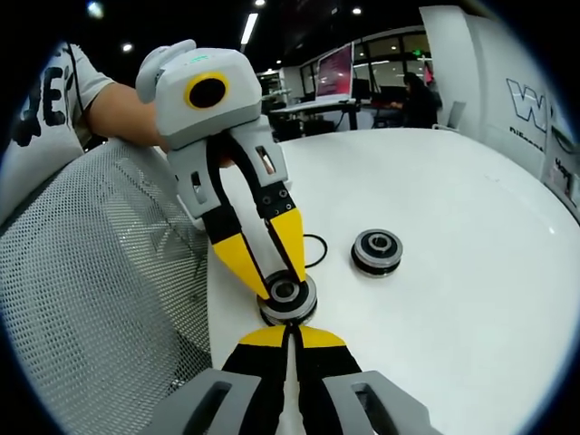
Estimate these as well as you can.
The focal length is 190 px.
Guess how far pixel (240, 100) is from the lens. Measure in centimetres. Return JSON.
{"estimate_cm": 9.2}
Where in the image do you see a small metal wheel, and how far from the camera (in centimetres)? Return JSON.
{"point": [287, 297], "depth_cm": 12.1}
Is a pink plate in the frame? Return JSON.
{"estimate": false}
What's the depth to pixel (355, 120)? Measure in centimetres. Return JSON.
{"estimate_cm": 69.1}
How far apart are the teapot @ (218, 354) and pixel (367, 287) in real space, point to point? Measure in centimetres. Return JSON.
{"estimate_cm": null}
